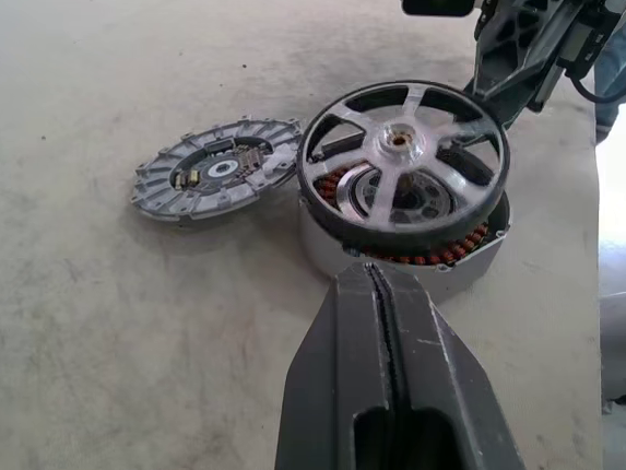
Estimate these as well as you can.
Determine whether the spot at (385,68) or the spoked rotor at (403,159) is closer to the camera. The spoked rotor at (403,159)
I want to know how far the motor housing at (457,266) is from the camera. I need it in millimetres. 155 millimetres
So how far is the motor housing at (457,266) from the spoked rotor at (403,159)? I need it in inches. 1.7 inches
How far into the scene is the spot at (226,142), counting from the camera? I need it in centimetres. 23.0 centimetres
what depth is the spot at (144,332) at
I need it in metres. 0.160 metres
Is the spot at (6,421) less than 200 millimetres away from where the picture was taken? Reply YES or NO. YES
